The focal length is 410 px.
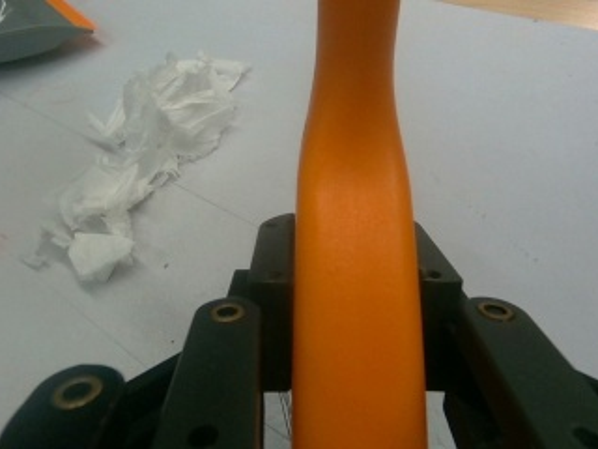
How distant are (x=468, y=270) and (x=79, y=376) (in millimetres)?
186

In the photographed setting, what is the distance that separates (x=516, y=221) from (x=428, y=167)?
0.06 meters

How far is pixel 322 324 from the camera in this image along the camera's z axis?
72 mm

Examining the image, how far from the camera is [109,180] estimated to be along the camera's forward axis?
0.24 metres

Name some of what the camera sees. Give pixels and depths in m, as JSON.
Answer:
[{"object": "orange handle", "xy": [357, 281], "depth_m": 0.074}]

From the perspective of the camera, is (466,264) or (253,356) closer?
(253,356)

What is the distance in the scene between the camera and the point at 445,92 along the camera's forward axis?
0.29 m

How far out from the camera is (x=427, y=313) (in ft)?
0.26

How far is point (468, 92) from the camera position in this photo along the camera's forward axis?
0.953ft

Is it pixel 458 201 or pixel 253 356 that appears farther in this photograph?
pixel 458 201

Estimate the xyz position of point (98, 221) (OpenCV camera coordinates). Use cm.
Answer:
(-11.4, -0.2, 23.0)

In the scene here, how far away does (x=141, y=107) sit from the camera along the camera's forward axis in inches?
9.65

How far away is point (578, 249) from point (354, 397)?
0.19m

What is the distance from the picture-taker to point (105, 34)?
0.39 meters

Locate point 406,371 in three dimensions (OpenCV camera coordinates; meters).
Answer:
(0.018, 0.025, 0.068)

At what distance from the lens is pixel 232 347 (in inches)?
2.51

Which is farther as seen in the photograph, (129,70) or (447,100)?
(129,70)

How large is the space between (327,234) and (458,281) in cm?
2.7
